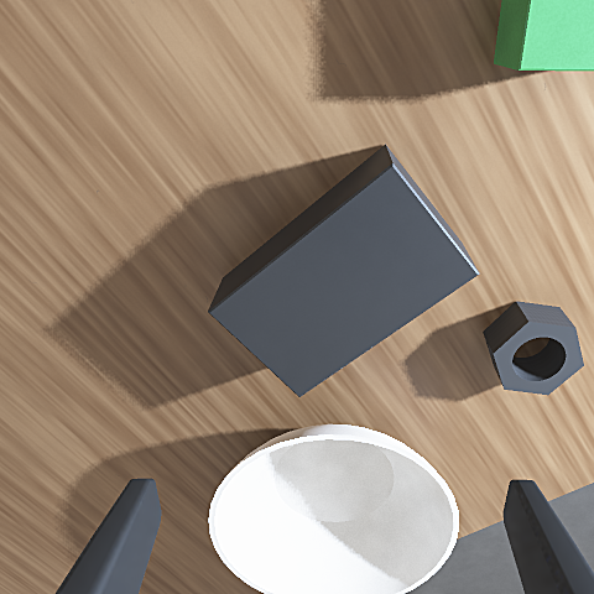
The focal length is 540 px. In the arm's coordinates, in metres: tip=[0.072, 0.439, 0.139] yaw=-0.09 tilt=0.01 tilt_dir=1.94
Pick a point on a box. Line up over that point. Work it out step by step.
Box: at (343, 275)
Going straight down, the gripper lands at: (335, 262)
Gap right in the picture ≈ 0.004 m
Gap up in the picture ≈ -0.006 m
Picture right, in the arm's axes = (cos(yaw), sin(yaw)) = (cos(-0.09), sin(-0.09)) = (0.996, -0.090)
Picture up, in the arm's axes = (-sin(yaw), cos(yaw)) = (0.090, 0.996)
Move = gap right × picture right + gap up × picture up = 0.004 × (0.996, -0.090) + (-0.006) × (0.090, 0.996) = (0.003, -0.006) m
Target = tip + move = (0.072, 0.439) + (0.003, -0.006) = (0.075, 0.433) m
Length of the move = √(0.003² + (-0.006)²) = 0.007 m
Lined up before moving (within 0.02 m)? 0.007 < 0.02, so yes
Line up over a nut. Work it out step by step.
Nut: at (545, 361)
Going straight down, the gripper lands at: (335, 262)
Gap right in the picture ≈ 0.105 m
Gap up in the picture ≈ -0.064 m
Picture right, in the arm's axes = (cos(yaw), sin(yaw)) = (cos(-0.09), sin(-0.09)) = (0.996, -0.090)
Picture up, in the arm's axes = (-sin(yaw), cos(yaw)) = (0.090, 0.996)
Move = gap right × picture right + gap up × picture up = 0.105 × (0.996, -0.090) + (-0.064) × (0.090, 0.996) = (0.099, -0.073) m
Target = tip + move = (0.072, 0.439) + (0.099, -0.073) = (0.171, 0.366) m
Length of the move = √(0.099² + (-0.073)²) = 0.123 m
Lined up before moving (within 0.02 m)? 0.123 ≥ 0.02, so no
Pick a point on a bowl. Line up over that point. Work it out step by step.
Bowl: at (333, 515)
Going straight down, the gripper lands at: (335, 262)
Gap right in the picture ≈ 0.000 m
Gap up in the picture ≈ -0.180 m
Picture right, in the arm's axes = (cos(yaw), sin(yaw)) = (cos(-0.09), sin(-0.09)) = (0.996, -0.090)
Picture up, in the arm's axes = (-sin(yaw), cos(yaw)) = (0.090, 0.996)
Move = gap right × picture right + gap up × picture up = 0.000 × (0.996, -0.090) + (-0.180) × (0.090, 0.996) = (-0.016, -0.179) m
Target = tip + move = (0.072, 0.439) + (-0.016, -0.179) = (0.056, 0.260) m
Length of the move = √((-0.016)² + (-0.179)²) = 0.180 m
Lined up before moving (within 0.02 m)? 0.180 ≥ 0.02, so no
